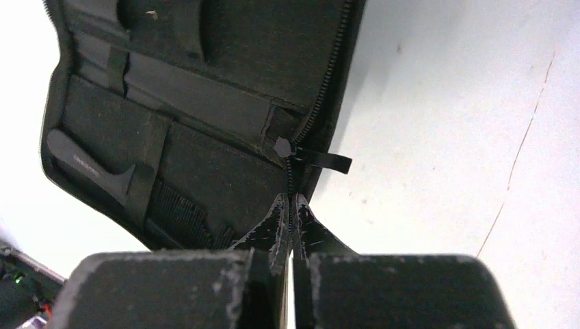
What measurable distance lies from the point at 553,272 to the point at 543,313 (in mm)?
29

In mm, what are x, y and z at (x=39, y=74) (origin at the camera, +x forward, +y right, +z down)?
(252, -219, -79)

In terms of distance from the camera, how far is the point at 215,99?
0.184m

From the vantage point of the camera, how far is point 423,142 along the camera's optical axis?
160 millimetres

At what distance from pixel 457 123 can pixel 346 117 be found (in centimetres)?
5.8

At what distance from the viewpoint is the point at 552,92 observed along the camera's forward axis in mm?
133

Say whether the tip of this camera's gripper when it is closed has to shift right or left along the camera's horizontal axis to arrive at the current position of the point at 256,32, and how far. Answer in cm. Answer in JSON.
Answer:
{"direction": "left", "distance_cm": 1.9}

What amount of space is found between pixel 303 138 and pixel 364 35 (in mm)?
62

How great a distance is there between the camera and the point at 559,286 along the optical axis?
161 millimetres

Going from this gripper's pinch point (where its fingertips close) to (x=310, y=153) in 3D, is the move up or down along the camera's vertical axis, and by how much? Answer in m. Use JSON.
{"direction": "up", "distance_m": 0.023}

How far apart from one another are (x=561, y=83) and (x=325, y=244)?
0.135 metres

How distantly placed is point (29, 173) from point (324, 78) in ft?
1.117

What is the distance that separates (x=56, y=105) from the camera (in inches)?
9.39

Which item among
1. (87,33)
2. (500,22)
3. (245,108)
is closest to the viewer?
(500,22)

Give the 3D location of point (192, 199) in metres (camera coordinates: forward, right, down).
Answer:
(0.212, -0.072, 0.024)

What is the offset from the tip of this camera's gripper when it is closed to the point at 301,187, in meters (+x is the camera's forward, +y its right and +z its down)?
(0.025, 0.006, -0.004)

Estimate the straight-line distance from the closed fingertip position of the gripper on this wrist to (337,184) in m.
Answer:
0.048

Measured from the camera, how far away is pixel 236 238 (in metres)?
0.205

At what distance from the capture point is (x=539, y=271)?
16.2cm

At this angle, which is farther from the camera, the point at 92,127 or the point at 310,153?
the point at 92,127

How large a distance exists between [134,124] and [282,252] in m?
0.189

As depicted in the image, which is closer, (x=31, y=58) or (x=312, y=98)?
(x=312, y=98)

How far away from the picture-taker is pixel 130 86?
0.210 metres

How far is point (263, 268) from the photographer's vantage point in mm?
40

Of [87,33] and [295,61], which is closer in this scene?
[295,61]

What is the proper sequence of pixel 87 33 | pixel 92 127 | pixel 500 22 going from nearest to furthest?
pixel 500 22 → pixel 87 33 → pixel 92 127

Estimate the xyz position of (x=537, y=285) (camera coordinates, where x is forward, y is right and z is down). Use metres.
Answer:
(0.165, 0.139, 0.068)
